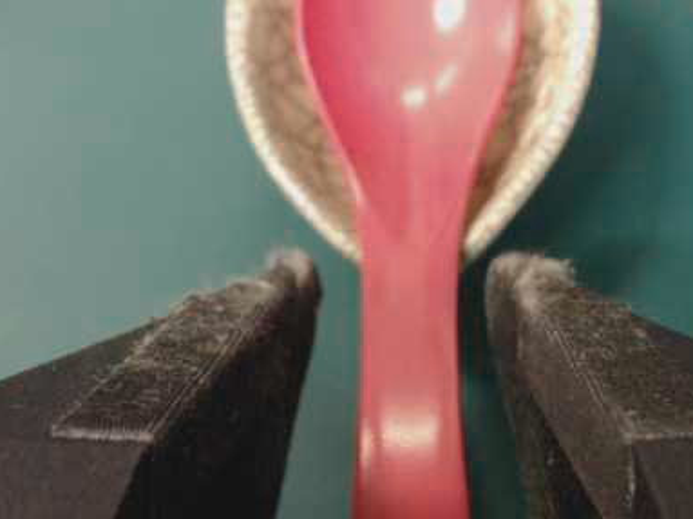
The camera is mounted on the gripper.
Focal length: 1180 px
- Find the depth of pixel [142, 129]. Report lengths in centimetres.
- ~22.6 cm
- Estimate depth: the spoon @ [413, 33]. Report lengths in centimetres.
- ~19.9 cm
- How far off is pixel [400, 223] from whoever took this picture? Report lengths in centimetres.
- ~18.0 cm
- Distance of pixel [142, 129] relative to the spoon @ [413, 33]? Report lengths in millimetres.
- ~58 mm
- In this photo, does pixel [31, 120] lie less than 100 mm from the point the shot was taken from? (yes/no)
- no
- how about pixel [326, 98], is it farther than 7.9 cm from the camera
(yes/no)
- yes
